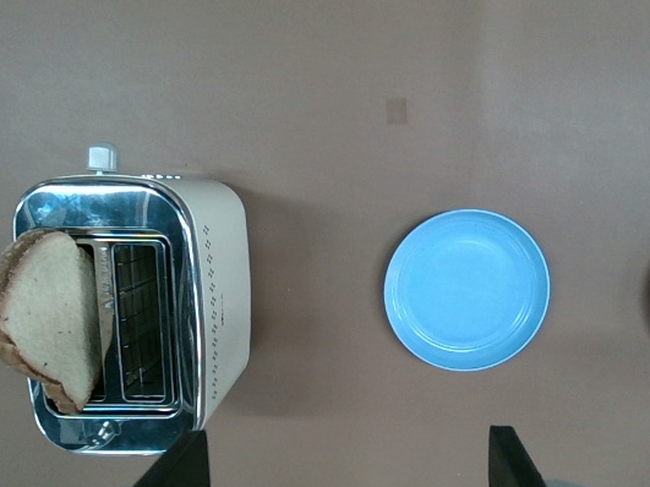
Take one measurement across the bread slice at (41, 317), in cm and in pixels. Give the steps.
Actual size: about 13.3 cm
Opposite edges: (35, 230), (47, 394)
Size in pixels = sqrt((47 - 35)^2 + (394 - 230)^2) = 164 px
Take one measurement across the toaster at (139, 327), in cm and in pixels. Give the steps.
Actual size: about 24.6 cm
Opposite edges: (125, 176), (152, 453)
Size in pixels = sqrt((152 - 125)^2 + (453 - 176)^2) = 278 px
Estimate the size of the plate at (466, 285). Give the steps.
Actual size: about 19.8 cm
Opposite edges: (384, 289), (549, 289)
Size in pixels = 549 - 384 = 165 px
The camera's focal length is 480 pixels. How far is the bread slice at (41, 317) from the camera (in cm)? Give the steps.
Distance = focal length * actual size / size in pixels = 480 * 13.3 / 164 = 38.9 cm
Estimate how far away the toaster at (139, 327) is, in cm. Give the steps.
Distance = focal length * actual size / size in pixels = 480 * 24.6 / 278 = 42.5 cm
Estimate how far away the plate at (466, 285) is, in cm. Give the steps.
Distance = focal length * actual size / size in pixels = 480 * 19.8 / 165 = 57.6 cm
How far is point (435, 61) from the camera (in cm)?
54.3
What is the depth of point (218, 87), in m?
0.543
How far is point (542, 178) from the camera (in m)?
0.567
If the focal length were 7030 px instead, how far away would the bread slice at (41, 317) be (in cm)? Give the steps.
Distance = focal length * actual size / size in pixels = 7030 * 13.3 / 164 = 570.1 cm
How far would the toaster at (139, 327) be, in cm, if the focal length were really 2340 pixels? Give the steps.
Distance = focal length * actual size / size in pixels = 2340 * 24.6 / 278 = 207.1 cm
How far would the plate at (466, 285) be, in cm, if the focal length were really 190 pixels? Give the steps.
Distance = focal length * actual size / size in pixels = 190 * 19.8 / 165 = 22.8 cm
